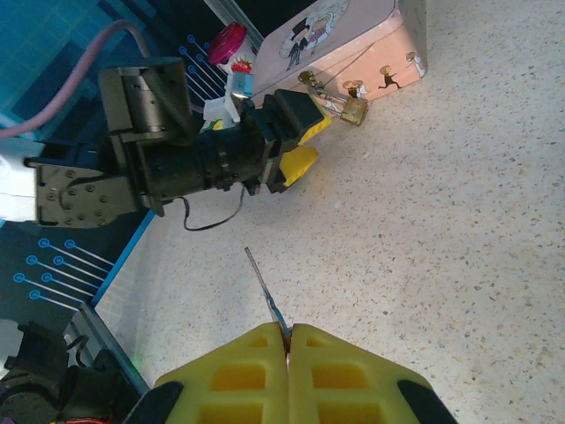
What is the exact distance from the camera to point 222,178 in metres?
0.335

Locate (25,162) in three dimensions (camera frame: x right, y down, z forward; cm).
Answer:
(-20.0, -4.1, 26.4)

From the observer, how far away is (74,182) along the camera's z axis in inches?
10.77

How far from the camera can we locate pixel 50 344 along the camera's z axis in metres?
0.395

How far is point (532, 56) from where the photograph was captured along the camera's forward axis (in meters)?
0.321

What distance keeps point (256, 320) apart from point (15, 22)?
662 mm

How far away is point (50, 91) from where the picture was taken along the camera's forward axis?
0.636 metres

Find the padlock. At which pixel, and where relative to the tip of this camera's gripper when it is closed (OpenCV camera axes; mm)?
[355, 110], offset (87, -164, 334)

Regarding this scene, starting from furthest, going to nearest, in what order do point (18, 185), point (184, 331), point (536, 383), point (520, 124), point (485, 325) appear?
point (184, 331)
point (520, 124)
point (18, 185)
point (485, 325)
point (536, 383)

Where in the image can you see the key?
[263,284]

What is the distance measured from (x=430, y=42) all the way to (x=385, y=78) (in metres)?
0.085

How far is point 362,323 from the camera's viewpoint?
0.288 metres

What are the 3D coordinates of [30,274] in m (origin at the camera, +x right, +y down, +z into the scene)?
(-0.478, 0.111, 0.645)

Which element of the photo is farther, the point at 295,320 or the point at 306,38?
the point at 306,38

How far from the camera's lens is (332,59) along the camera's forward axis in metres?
0.401

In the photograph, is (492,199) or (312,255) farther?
(312,255)

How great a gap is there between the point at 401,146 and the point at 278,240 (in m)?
0.174

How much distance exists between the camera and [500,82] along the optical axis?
328 mm

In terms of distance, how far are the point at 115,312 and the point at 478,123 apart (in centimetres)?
59.9
